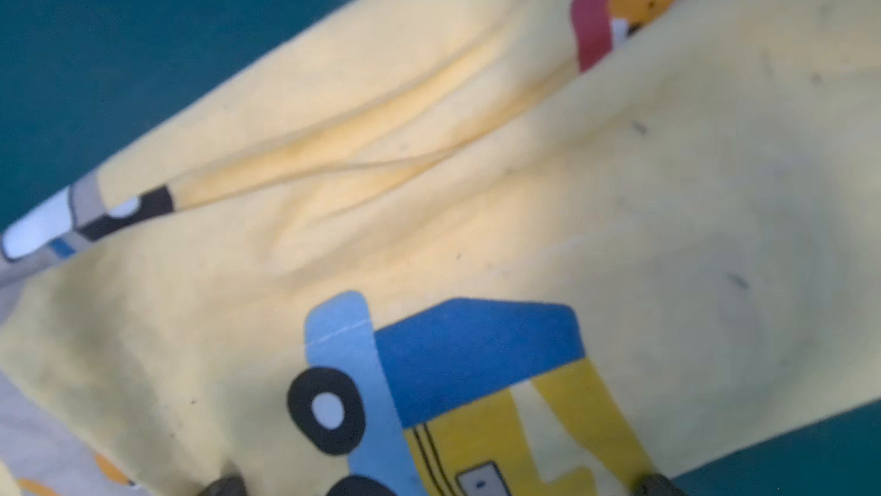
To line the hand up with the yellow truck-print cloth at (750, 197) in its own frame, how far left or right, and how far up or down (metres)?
0.062 metres right; 0.058 metres up
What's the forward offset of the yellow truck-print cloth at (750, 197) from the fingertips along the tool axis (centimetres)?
1.4 centimetres
